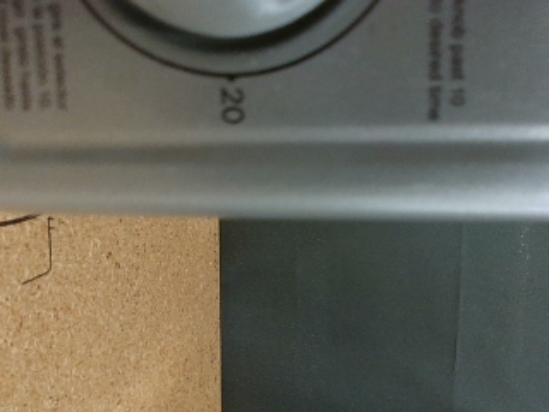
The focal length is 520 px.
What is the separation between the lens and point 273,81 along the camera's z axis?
0.202 feet

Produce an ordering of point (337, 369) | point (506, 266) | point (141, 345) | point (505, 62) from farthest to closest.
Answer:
1. point (337, 369)
2. point (506, 266)
3. point (141, 345)
4. point (505, 62)

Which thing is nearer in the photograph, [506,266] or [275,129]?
[275,129]

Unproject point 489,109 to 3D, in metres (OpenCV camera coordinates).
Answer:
(0.024, -0.011, 0.060)

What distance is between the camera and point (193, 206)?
0.07 m

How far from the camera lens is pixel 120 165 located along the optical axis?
0.07 meters

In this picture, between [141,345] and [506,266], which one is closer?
[141,345]

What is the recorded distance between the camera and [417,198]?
2.45 inches

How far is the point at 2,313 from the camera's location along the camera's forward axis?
189mm

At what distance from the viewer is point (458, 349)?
40.9 centimetres

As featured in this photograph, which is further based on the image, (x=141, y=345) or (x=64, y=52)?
(x=141, y=345)

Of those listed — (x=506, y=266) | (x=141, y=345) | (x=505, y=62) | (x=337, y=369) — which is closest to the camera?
(x=505, y=62)

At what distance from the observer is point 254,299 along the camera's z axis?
0.44 meters

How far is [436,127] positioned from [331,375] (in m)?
0.41

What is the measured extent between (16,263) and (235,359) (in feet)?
0.94

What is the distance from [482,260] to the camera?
39.4 cm

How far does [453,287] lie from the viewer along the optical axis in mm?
402

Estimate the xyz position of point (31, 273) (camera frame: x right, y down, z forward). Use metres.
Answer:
(-0.097, 0.027, 0.204)

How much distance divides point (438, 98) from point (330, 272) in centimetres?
37.0

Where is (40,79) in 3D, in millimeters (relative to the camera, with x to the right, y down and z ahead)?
(-29, -15, 64)

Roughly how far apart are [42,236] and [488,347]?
1.093 feet

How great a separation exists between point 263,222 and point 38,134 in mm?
366

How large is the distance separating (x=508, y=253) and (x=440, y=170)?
362 mm
